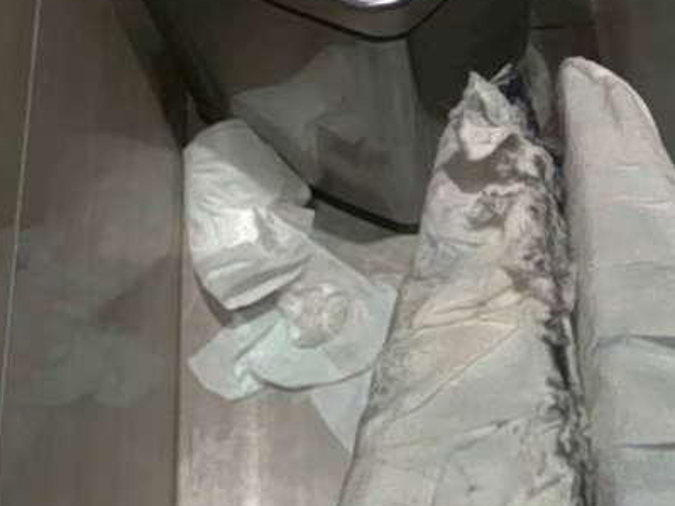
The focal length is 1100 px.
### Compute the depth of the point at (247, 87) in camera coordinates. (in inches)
About 28.0 in.

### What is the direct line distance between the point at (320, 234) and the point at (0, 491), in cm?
About 34.0 cm.

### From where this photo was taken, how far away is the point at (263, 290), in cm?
About 78.4 cm.

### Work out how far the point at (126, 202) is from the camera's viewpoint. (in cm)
About 71.4 cm.

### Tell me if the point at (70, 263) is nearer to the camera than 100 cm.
Yes.

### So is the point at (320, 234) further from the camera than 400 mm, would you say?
Yes.

